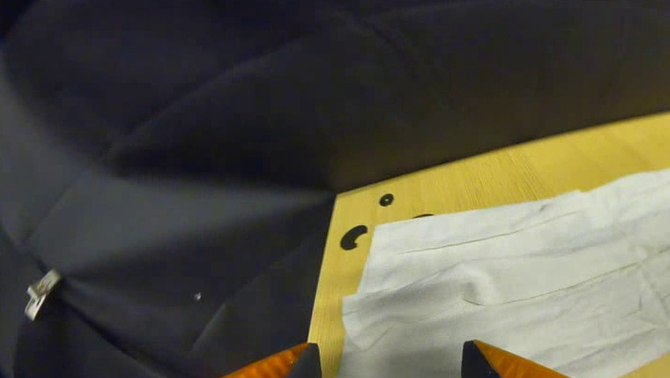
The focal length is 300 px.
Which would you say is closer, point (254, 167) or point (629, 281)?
point (629, 281)

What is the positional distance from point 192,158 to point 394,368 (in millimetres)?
382

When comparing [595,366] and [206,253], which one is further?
[206,253]

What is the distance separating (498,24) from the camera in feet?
0.756

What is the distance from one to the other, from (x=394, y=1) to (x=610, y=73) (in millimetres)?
309

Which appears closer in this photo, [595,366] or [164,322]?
[595,366]

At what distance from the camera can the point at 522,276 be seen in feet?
0.748

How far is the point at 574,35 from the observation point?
0.215m

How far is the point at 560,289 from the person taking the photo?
7.73 inches

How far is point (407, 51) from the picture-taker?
0.273 m

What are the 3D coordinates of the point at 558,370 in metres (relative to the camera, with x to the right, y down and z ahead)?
(0.168, 0.160, 0.141)

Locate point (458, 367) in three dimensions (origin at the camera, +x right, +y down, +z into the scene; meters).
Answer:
(0.097, 0.168, 0.190)

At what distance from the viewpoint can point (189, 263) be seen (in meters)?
0.447

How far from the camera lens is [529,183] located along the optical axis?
33.8cm

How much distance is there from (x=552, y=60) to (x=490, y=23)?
0.330 ft

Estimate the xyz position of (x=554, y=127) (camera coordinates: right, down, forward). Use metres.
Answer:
(0.315, -0.114, 0.343)

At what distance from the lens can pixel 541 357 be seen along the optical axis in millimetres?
158

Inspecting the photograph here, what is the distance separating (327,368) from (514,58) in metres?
0.434

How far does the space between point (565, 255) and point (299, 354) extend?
262 mm

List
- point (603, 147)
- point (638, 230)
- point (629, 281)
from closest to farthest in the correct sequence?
point (629, 281) → point (638, 230) → point (603, 147)

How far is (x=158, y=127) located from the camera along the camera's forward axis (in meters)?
0.335

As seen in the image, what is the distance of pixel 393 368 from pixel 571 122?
17.31 inches

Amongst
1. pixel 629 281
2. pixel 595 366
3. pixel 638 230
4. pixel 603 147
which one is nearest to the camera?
pixel 595 366
